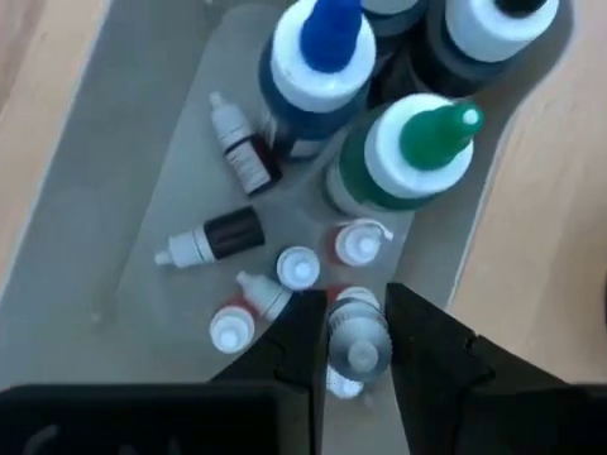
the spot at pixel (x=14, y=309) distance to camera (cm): 11.9
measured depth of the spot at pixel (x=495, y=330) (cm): 21.0
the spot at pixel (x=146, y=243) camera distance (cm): 19.2
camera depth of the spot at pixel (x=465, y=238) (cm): 14.9
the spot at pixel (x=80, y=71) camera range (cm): 19.3
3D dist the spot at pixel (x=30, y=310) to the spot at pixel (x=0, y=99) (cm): 11.9
